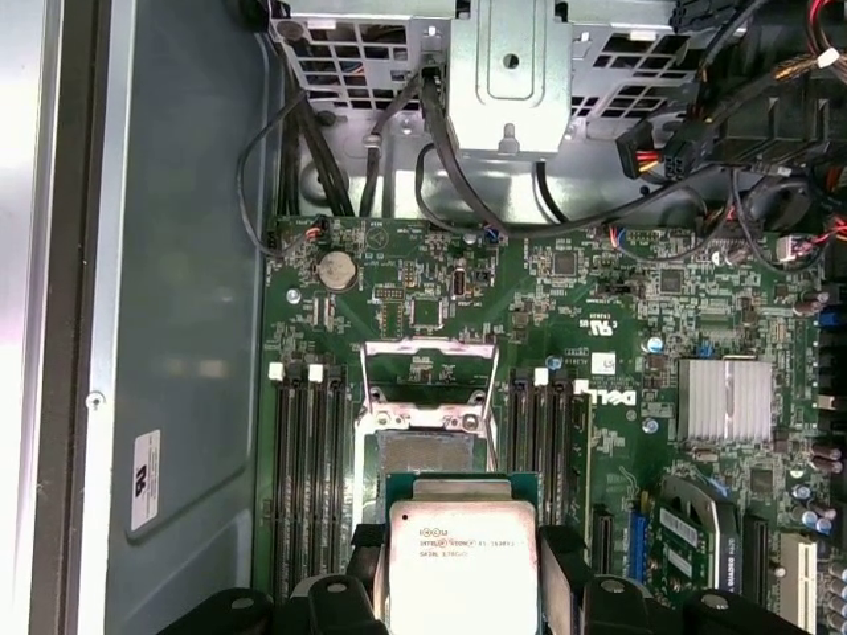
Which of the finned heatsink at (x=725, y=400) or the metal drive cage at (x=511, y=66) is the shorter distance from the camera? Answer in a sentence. Between the finned heatsink at (x=725, y=400) and the metal drive cage at (x=511, y=66), the one more in the foreground is the metal drive cage.
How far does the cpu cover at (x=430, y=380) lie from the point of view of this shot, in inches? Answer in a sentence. From where the picture was taken, the cpu cover at (x=430, y=380) is about 11.1 in away.
